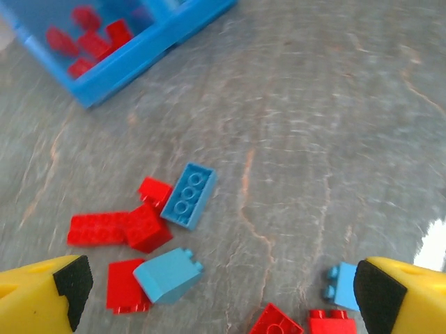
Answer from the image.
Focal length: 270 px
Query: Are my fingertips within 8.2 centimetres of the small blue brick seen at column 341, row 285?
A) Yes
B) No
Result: B
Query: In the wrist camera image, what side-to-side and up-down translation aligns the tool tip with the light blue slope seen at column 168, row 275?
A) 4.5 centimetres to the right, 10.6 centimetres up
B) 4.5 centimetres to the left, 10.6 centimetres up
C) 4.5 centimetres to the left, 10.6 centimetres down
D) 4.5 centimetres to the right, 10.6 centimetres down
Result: C
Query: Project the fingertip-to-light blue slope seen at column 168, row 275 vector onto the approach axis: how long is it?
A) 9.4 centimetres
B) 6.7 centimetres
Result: A
